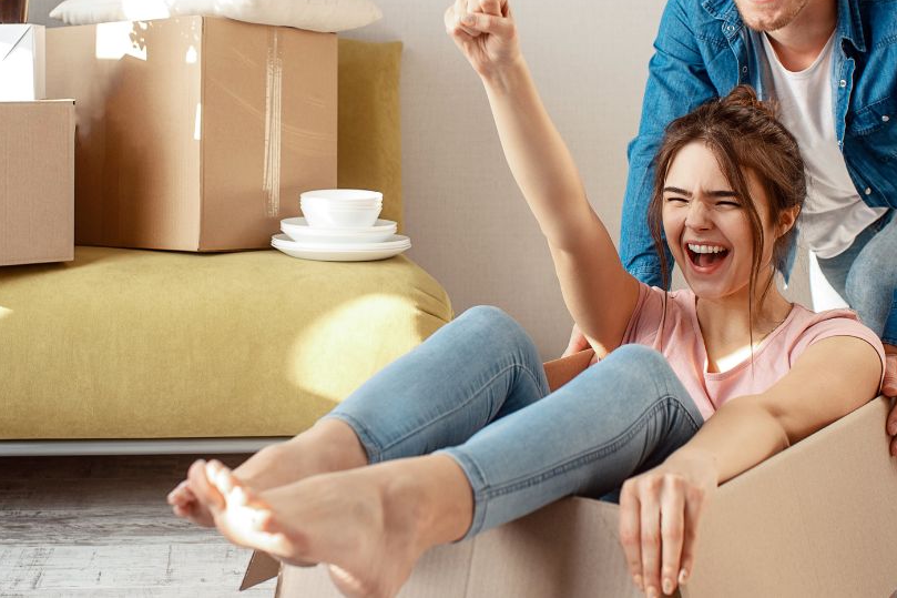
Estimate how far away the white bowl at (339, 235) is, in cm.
210.4
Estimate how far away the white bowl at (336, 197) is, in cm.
216.2
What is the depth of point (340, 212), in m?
2.119
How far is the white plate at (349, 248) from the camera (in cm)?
209.4
